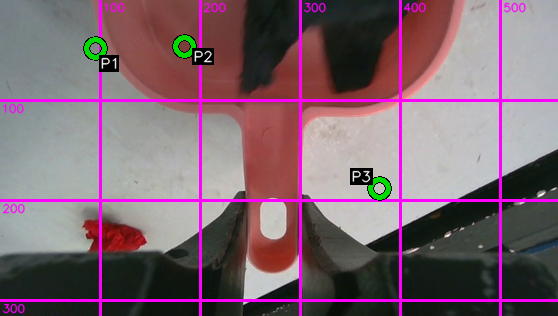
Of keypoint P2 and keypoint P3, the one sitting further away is keypoint P3.
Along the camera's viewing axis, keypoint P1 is one hundred fifty-one millimetres out.
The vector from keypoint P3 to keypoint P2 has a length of one hundred fifty-four millimetres.
